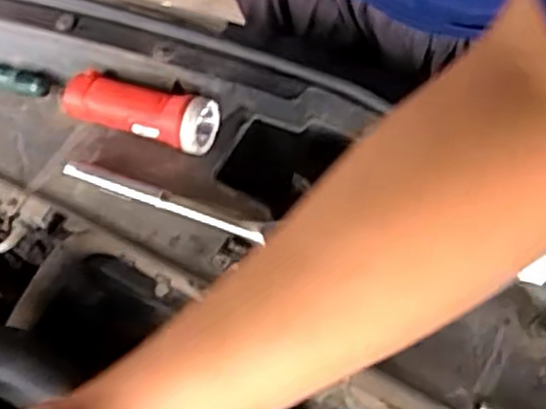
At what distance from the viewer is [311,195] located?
331 millimetres

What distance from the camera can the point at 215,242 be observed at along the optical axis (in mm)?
570

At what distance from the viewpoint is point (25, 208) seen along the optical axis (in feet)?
2.38

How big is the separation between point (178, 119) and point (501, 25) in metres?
0.33

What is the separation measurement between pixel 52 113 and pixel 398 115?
415mm

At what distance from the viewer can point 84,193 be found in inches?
23.67

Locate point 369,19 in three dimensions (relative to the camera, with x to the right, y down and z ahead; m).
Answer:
(0.087, -0.163, 0.651)

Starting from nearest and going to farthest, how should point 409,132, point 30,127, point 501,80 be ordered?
1. point 501,80
2. point 409,132
3. point 30,127

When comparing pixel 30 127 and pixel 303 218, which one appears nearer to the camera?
pixel 303 218

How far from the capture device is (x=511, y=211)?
0.841ft

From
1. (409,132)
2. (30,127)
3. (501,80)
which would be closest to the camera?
(501,80)

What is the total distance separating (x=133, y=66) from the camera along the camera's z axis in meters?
0.62

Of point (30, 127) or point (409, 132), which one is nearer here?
point (409, 132)

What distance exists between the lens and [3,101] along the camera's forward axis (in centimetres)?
65.9

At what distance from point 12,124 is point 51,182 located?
7.7 cm

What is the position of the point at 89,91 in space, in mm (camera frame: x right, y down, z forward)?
(-147, -91, 612)

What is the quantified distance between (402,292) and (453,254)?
28 millimetres

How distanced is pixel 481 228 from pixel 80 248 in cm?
52.1

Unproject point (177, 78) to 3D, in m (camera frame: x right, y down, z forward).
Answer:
(-0.077, -0.103, 0.617)

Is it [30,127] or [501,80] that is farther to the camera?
[30,127]

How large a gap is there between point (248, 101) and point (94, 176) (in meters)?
0.14

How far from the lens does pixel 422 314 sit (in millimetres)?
295

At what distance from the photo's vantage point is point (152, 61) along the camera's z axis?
24.32 inches
